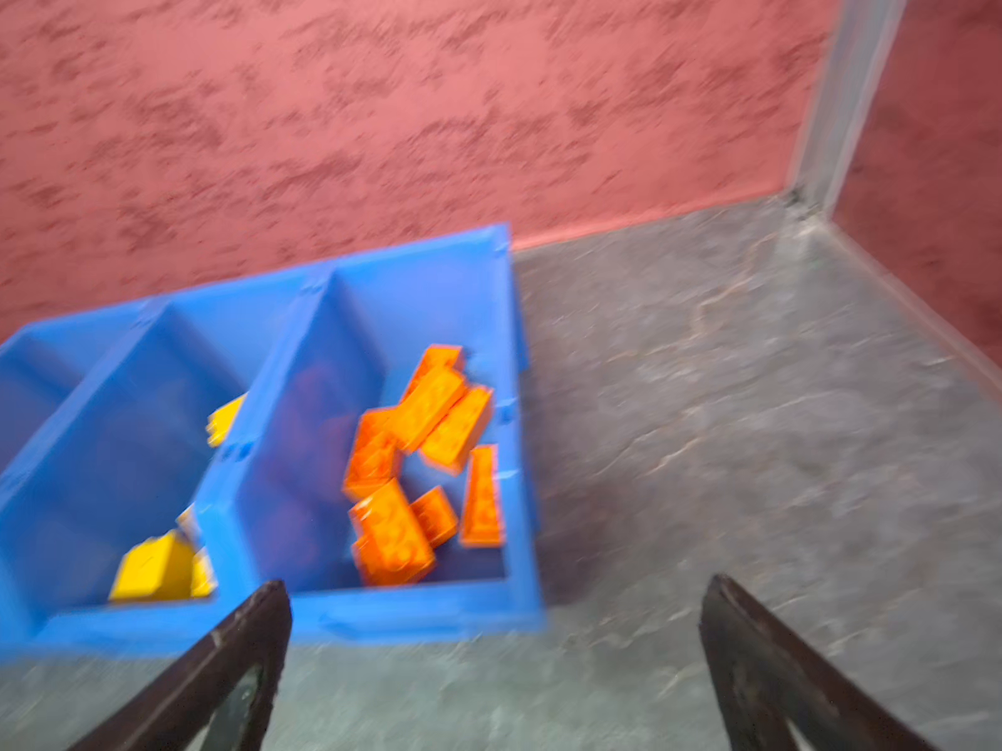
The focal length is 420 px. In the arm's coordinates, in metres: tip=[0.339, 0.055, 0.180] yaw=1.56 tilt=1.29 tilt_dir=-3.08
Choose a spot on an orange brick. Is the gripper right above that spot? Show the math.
Orange brick: at (482, 533)
Going straight down, the gripper lands at: (568, 731)
Gap right in the image: about -0.040 m
Gap up in the image: about 0.093 m
Image right, in the arm's axes = (cos(yaw), sin(yaw)) = (cos(1.56), sin(1.56)) = (0.011, 1.000)
Image up, in the arm's axes = (-sin(yaw), cos(yaw)) = (-1.000, 0.011)
Move = gap right * image right + gap up * image up = -0.040 * (0.011, 1.000) + 0.093 * (-1.000, 0.011) = (-0.093, -0.039) m
Target = tip + move = (0.339, 0.055) + (-0.093, -0.039) = (0.246, 0.016) m
Length of the move = sqrt((-0.093)^2 + (-0.039)^2) = 0.101 m
Lined up (within 0.02 m)? 0.101 >= 0.02, so no
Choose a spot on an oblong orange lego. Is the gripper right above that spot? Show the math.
Oblong orange lego: at (453, 439)
Going straight down, the gripper lands at: (568, 731)
Gap right in the image: about -0.059 m
Gap up in the image: about 0.156 m
Image right, in the arm's axes = (cos(yaw), sin(yaw)) = (cos(1.56), sin(1.56)) = (0.011, 1.000)
Image up, in the arm's axes = (-sin(yaw), cos(yaw)) = (-1.000, 0.011)
Move = gap right * image right + gap up * image up = -0.059 * (0.011, 1.000) + 0.156 * (-1.000, 0.011) = (-0.157, -0.057) m
Target = tip + move = (0.339, 0.055) + (-0.157, -0.057) = (0.182, -0.002) m
Length of the move = sqrt((-0.157)^2 + (-0.057)^2) = 0.167 m
Lined up (within 0.02 m)? 0.167 >= 0.02, so no
